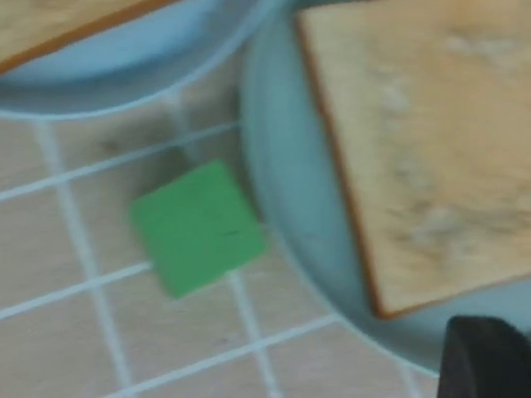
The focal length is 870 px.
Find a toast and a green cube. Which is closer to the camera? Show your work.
Toast: at (501, 190), depth ≈ 31.3 cm
Green cube: at (193, 217), depth ≈ 28.2 cm
Comparison: 28.2 < 31.3
Closer to the camera: green cube
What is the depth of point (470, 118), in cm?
31.7
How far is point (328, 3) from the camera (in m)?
0.334
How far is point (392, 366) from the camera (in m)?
0.316
